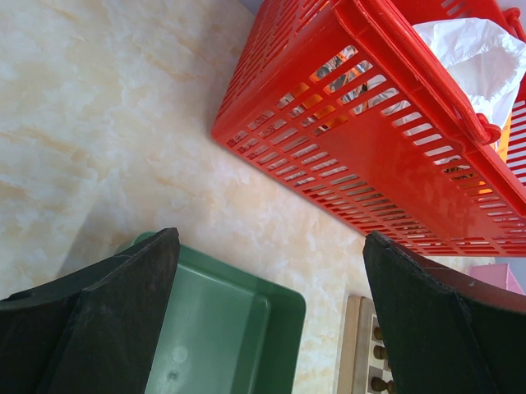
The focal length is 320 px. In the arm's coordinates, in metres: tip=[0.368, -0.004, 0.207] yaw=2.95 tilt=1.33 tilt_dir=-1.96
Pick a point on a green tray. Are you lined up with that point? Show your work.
Green tray: pixel (228, 340)
Spot straight below the gripper: (140, 280)
Gap right in the image ≈ 0.096 m
Gap up in the image ≈ -0.050 m
Image right, in the arm's axes = (cos(yaw), sin(yaw)) = (cos(2.95), sin(2.95)) = (-0.982, 0.190)
Image up, in the arm's axes = (-sin(yaw), cos(yaw)) = (-0.190, -0.982)
Move = gap right · image right + gap up · image up = 0.096 · (-0.982, 0.190) + (-0.050) · (-0.190, -0.982) = (-0.085, 0.067) m
Target = tip + move = (0.368, -0.004) + (-0.085, 0.067) = (0.283, 0.063) m
Length of the move = √((-0.085)² + 0.067²) = 0.108 m
Lined up (within 0.02 m)? 0.108 ≥ 0.02, so no
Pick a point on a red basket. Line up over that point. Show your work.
Red basket: pixel (422, 180)
Spot straight below the gripper: (140, 280)
Gap right in the image ≈ 0.207 m
Gap up in the image ≈ 0.098 m
Image right, in the arm's axes = (cos(yaw), sin(yaw)) = (cos(2.95), sin(2.95)) = (-0.982, 0.190)
Image up, in the arm's axes = (-sin(yaw), cos(yaw)) = (-0.190, -0.982)
Move = gap right · image right + gap up · image up = 0.207 · (-0.982, 0.190) + 0.098 · (-0.190, -0.982) = (-0.222, -0.057) m
Target = tip + move = (0.368, -0.004) + (-0.222, -0.057) = (0.146, -0.061) m
Length of the move = √((-0.222)² + (-0.057)²) = 0.229 m
Already lined up (within 0.02 m)? 0.229 ≥ 0.02, so no
